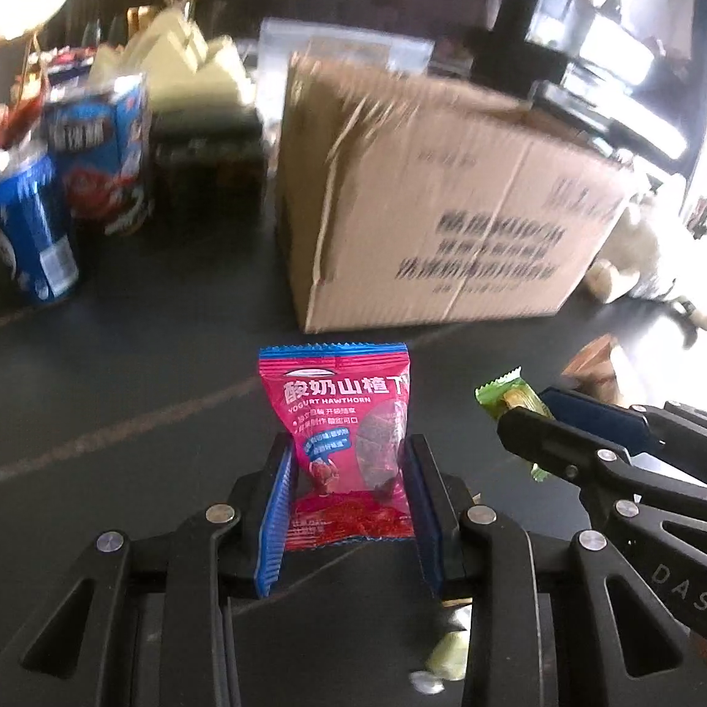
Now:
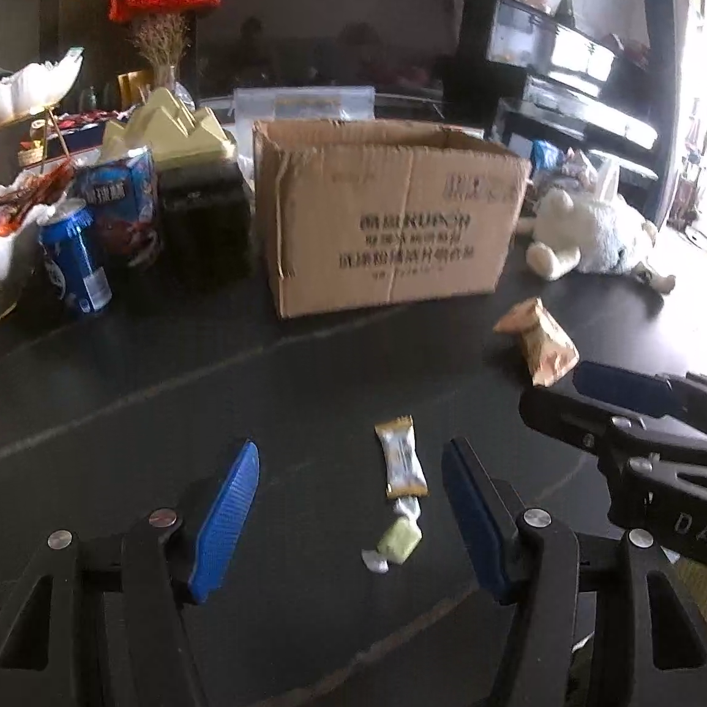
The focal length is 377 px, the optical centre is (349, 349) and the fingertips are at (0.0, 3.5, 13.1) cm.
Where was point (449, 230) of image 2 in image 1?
[538, 244]
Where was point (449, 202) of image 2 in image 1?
[549, 211]
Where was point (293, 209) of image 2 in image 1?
[352, 191]
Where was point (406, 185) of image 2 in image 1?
[508, 182]
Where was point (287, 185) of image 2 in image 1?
[349, 155]
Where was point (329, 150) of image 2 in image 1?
[422, 114]
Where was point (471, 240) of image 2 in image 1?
[555, 258]
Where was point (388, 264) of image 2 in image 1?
[457, 276]
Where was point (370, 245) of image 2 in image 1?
[443, 252]
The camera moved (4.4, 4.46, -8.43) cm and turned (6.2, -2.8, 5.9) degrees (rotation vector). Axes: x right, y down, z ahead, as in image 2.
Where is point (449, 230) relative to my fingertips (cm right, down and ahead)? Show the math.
Same point in image 1: (538, 244)
Lens distortion: too large to triangulate
Depth by eye ~ 31.2 cm
Right of the camera ~ 8.8 cm
Down from the camera ~ -10.5 cm
Offset = (right, down, depth) - fingertips = (8.8, -10.5, 31.2) - (0.0, 3.5, 13.1) = (8.8, -14.0, 18.1) cm
If I closed now, would that point be between the fingertips? no
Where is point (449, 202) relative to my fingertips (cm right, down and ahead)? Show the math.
Same point in image 1: (549, 211)
Lens distortion: too large to triangulate
Depth by eye ~ 29.1 cm
Right of the camera ~ 8.4 cm
Down from the camera ~ -12.3 cm
Offset = (right, down, depth) - fingertips = (8.4, -12.3, 29.1) - (0.0, 3.5, 13.1) = (8.4, -15.8, 16.0) cm
If I closed now, would that point be between the fingertips? no
